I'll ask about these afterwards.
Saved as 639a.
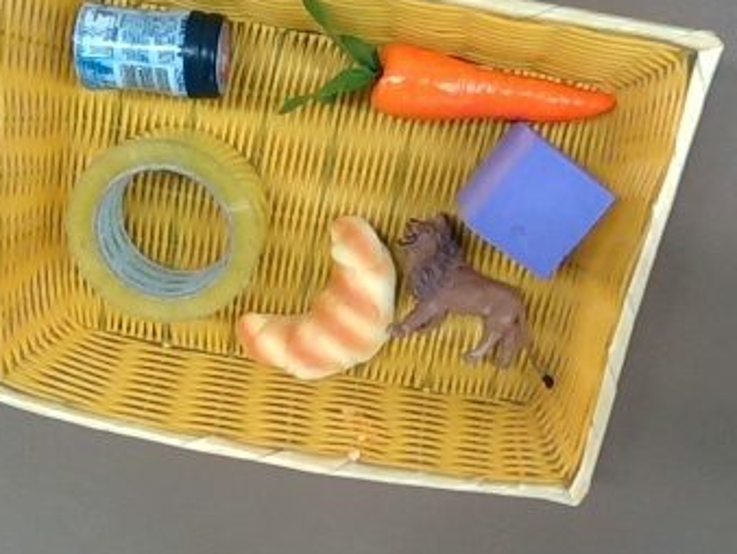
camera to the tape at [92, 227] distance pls It's about 19 inches away.
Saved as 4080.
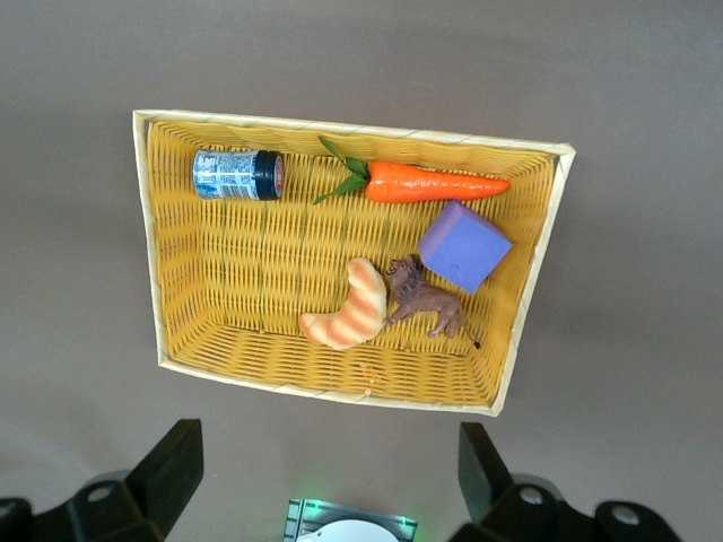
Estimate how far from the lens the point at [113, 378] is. I'd say 23 inches.
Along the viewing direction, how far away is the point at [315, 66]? 17 inches or so.
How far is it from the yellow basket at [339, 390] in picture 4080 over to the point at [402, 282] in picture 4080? Around 6 inches, point to point.
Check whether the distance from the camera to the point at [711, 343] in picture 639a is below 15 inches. no
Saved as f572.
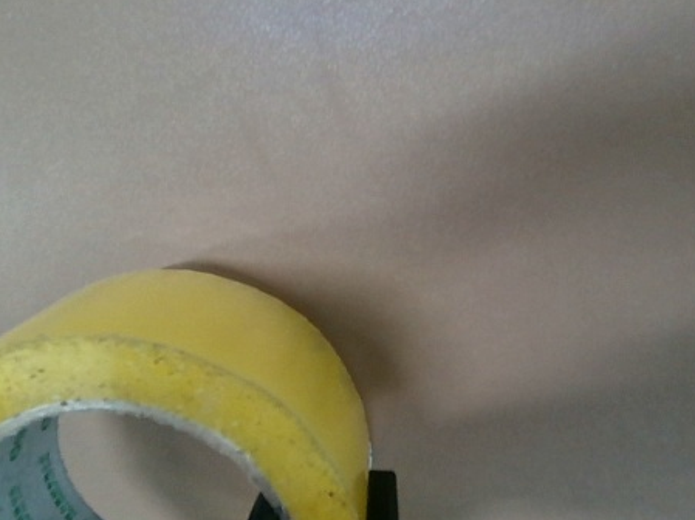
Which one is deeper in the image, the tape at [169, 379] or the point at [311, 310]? Farther: the point at [311, 310]
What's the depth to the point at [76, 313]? Its depth is about 5 inches.
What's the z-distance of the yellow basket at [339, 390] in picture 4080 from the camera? Estimated at 19 inches.
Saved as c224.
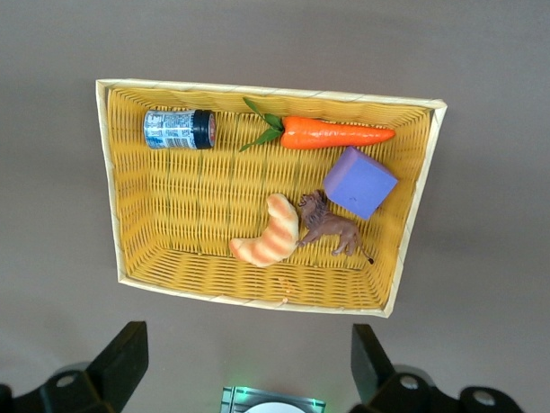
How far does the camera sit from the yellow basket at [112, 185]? Around 17 inches.
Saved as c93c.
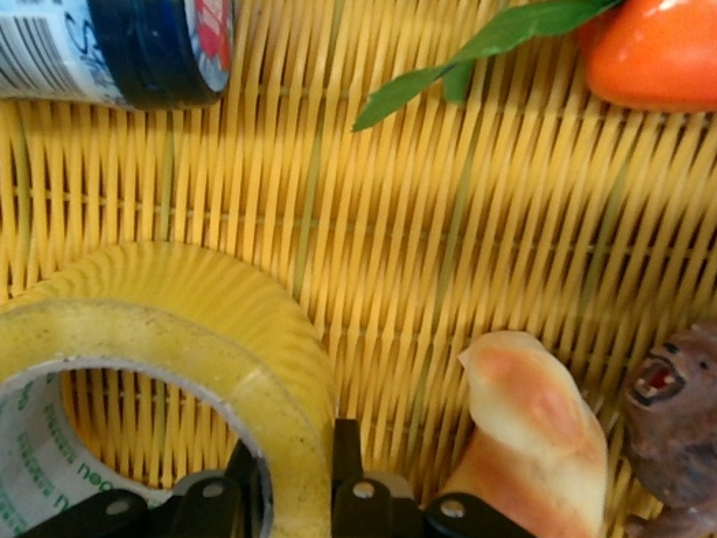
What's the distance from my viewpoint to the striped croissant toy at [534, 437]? Approximately 6 inches.
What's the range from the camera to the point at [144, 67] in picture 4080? The camera is 17 inches from the point at [144, 67] in picture 4080.
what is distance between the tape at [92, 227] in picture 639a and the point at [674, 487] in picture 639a Approximately 17 inches.
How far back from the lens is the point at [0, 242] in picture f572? Looks like 7 inches.
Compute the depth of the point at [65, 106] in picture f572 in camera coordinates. It's roughly 7 inches from the lens.
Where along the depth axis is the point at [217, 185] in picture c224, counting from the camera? Close to 19 inches.
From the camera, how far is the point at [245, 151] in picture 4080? About 16 inches.
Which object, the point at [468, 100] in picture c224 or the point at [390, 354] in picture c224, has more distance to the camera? The point at [390, 354] in picture c224, it's more distant.
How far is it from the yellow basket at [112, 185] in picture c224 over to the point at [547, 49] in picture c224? The distance is about 22 inches.
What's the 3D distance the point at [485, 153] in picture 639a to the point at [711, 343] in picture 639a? Somewhere around 8 inches.
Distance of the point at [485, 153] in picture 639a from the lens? 20 inches or so.
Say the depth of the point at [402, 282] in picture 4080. The point at [402, 282] in picture 4080 sits about 18 inches away.
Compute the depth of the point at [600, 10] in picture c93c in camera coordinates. Close to 5 inches.
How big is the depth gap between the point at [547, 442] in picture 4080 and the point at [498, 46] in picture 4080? Just about 6 inches.
